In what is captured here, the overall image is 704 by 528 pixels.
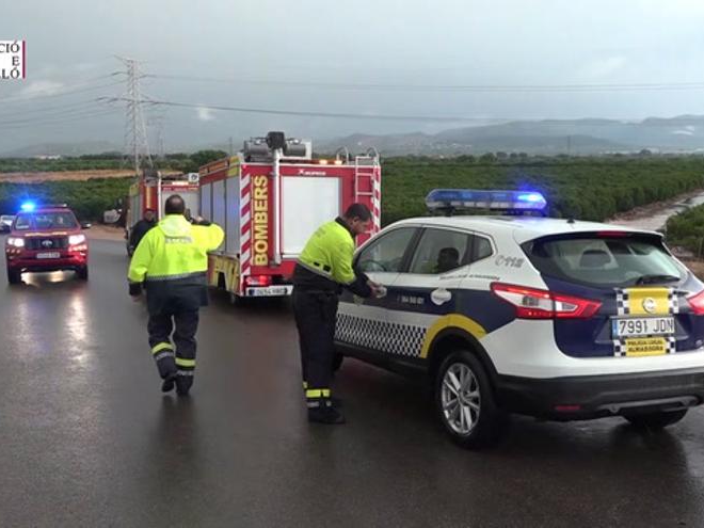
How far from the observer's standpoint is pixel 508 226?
18.5ft

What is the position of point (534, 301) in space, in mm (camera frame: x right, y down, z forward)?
(1142, 234, 5028)

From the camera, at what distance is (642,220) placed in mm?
45739

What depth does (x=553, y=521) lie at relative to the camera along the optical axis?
14.2 ft

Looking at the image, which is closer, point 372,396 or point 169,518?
point 169,518

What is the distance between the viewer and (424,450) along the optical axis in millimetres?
5506

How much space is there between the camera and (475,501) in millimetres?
4578

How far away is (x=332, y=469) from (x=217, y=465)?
756 millimetres

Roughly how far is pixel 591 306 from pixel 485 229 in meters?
1.03

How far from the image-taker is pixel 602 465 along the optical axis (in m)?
5.29

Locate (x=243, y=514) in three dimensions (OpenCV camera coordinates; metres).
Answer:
(-0.60, 1.38, 4.34)

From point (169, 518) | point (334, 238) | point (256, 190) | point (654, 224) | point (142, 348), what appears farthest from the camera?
point (654, 224)

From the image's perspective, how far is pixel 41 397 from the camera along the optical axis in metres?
6.92

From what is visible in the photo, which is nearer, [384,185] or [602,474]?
[602,474]

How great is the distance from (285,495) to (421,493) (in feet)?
2.63

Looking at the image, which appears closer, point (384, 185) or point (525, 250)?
point (525, 250)

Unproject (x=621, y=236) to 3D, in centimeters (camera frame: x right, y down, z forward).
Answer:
(183, -19, 551)

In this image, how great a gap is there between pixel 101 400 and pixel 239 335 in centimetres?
366

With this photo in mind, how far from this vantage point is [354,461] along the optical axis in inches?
207

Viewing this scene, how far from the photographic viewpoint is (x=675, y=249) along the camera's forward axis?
2840 centimetres

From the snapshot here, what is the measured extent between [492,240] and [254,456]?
221cm

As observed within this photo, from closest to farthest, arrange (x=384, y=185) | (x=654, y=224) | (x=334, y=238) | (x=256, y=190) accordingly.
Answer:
(x=334, y=238) < (x=256, y=190) < (x=654, y=224) < (x=384, y=185)

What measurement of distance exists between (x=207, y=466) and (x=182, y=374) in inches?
81.8
